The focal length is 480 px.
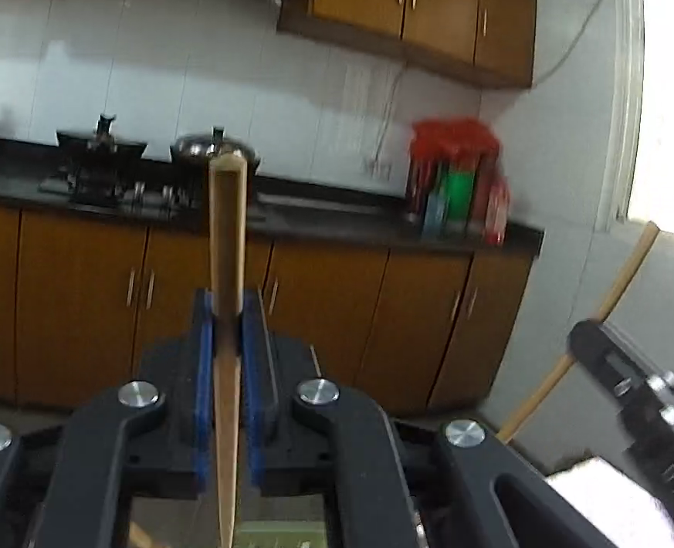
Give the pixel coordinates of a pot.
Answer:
(214, 147)

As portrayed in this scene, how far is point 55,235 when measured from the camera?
117.5cm

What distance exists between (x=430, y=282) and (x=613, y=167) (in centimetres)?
88.1

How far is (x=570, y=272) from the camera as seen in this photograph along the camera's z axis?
1.796 metres

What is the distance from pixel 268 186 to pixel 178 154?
1.776 ft

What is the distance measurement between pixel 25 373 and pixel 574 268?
204.1 centimetres

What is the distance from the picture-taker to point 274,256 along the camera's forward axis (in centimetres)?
147.2

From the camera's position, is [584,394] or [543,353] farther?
[543,353]

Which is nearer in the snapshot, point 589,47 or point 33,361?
point 33,361

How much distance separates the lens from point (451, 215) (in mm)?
2123

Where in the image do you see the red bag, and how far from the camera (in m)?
(457, 134), 2.095 m

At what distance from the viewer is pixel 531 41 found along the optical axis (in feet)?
6.260

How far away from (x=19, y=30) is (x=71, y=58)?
259 mm

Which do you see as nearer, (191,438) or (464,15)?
(191,438)

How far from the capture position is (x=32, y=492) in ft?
0.219

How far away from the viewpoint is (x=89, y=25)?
1.471 meters

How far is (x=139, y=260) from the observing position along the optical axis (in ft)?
4.269

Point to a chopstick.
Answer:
[225, 300]

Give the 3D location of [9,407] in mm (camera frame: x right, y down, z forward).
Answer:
(-1065, 514, 1298)

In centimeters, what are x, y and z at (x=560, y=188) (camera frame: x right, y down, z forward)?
(97.4, -31.1, 185.4)
